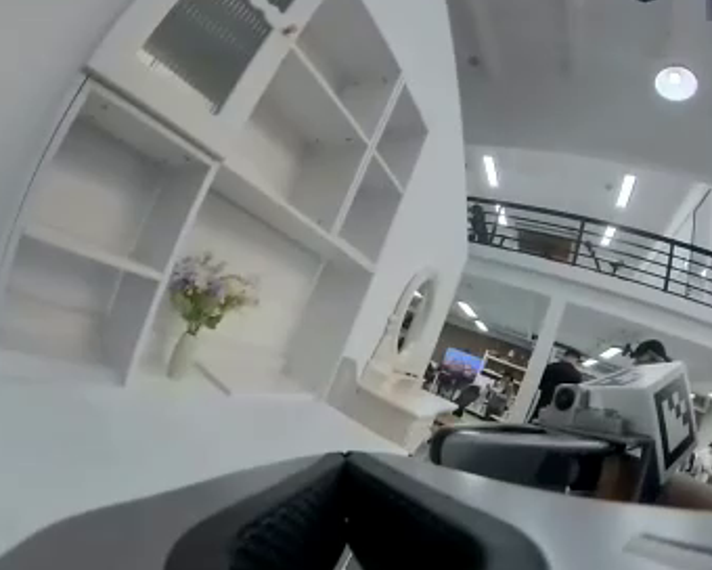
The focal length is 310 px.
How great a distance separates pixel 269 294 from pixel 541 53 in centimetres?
475.7

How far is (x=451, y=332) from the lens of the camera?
591.9 cm

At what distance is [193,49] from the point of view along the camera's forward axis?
46.3 cm

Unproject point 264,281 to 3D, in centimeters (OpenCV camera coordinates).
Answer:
(-32.1, -1.3, 108.6)

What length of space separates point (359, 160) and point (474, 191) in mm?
5538

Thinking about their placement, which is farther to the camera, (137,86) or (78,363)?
(78,363)

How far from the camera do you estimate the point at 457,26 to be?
354.8 centimetres

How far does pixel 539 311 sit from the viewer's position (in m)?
5.007

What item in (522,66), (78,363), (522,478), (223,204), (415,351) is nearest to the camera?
(522,478)

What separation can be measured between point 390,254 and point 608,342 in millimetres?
5317

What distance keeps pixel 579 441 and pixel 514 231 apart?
593.9cm

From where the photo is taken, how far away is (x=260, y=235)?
102.0 centimetres

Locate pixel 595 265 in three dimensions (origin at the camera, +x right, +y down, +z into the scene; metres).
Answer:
(4.053, -0.376, 4.626)

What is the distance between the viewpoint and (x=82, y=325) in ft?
2.031

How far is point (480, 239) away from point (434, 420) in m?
4.373

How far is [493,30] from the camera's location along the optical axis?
133.53 inches

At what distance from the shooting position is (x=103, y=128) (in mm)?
550

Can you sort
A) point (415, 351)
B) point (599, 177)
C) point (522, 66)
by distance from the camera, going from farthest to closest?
point (599, 177)
point (522, 66)
point (415, 351)

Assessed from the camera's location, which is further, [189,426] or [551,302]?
[551,302]

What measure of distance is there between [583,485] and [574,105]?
5442mm

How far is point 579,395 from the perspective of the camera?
0.197m

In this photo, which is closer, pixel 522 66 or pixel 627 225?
pixel 522 66

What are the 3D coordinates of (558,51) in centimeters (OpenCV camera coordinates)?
(263.4, -308.4, 322.2)
